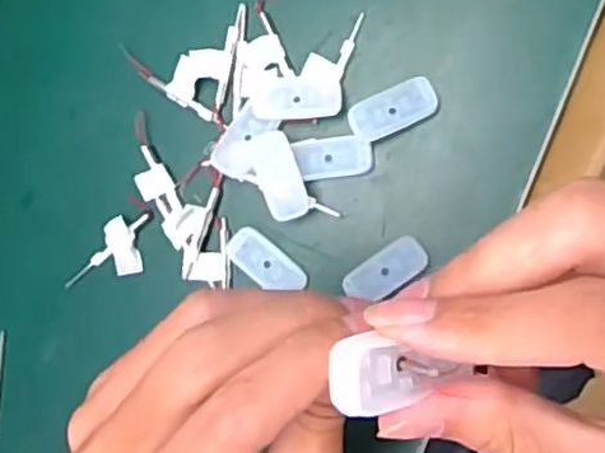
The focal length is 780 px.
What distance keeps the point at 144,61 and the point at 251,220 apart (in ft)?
0.337

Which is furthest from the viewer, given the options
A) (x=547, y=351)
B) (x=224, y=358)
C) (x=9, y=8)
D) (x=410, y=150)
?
(x=9, y=8)

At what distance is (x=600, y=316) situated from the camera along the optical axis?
16.2 cm

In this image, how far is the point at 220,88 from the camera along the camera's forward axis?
40.5cm

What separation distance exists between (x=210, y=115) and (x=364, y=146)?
3.28 inches

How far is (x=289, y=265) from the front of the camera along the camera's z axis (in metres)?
0.398

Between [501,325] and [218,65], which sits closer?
[501,325]

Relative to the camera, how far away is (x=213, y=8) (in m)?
0.411

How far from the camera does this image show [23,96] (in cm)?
44.4

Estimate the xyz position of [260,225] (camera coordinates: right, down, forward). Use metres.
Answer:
(-0.021, 0.000, 0.398)

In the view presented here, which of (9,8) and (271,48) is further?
(9,8)

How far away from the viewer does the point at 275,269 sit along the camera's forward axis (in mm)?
398

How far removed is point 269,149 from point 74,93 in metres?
0.121

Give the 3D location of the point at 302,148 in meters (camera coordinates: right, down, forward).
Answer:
(0.000, -0.040, 0.394)

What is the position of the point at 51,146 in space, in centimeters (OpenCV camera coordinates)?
(-13.9, -4.4, 44.4)

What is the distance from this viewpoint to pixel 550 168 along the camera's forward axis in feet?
1.262

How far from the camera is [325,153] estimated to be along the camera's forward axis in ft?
1.290

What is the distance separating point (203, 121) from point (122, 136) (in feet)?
0.147

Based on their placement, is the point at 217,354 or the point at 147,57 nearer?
the point at 217,354

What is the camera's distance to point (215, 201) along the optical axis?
1.330ft

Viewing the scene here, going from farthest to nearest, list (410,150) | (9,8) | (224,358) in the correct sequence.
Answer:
1. (9,8)
2. (410,150)
3. (224,358)

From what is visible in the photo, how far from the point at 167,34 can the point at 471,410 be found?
0.951 feet

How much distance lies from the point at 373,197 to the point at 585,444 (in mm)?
218
